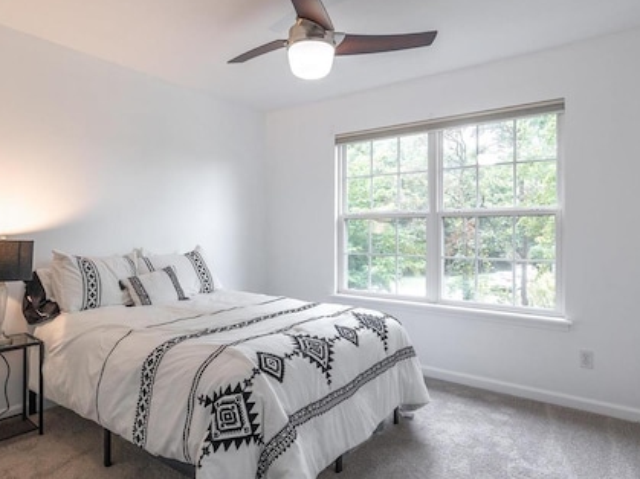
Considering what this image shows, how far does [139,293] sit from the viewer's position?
107 inches

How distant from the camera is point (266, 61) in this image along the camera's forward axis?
3.14 m

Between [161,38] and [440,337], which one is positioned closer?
[161,38]

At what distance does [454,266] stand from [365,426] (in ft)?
5.99

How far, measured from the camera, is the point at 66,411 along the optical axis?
8.67ft

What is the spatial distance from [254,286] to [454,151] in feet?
7.65

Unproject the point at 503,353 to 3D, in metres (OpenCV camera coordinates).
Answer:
(1.35, 0.85, 3.17)

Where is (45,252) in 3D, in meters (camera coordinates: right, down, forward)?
(-1.89, 0.09, 2.73)

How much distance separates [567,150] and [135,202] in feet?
10.6

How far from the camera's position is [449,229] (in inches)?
138

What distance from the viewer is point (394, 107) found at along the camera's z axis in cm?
367

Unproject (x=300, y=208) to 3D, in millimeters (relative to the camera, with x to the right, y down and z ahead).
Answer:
(-216, -315, 4251)

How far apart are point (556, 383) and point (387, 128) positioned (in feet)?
7.71

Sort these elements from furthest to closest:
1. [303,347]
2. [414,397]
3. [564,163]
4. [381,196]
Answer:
[381,196] > [564,163] > [414,397] > [303,347]

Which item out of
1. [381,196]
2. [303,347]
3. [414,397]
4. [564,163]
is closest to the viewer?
[303,347]

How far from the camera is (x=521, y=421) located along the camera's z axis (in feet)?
8.80

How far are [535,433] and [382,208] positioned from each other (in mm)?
2072

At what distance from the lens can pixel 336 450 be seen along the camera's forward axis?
5.97 feet

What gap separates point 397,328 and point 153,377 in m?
1.40

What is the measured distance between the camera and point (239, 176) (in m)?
4.23

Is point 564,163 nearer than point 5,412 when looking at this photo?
No

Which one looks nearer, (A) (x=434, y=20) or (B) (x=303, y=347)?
(B) (x=303, y=347)

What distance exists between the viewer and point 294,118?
14.1 ft
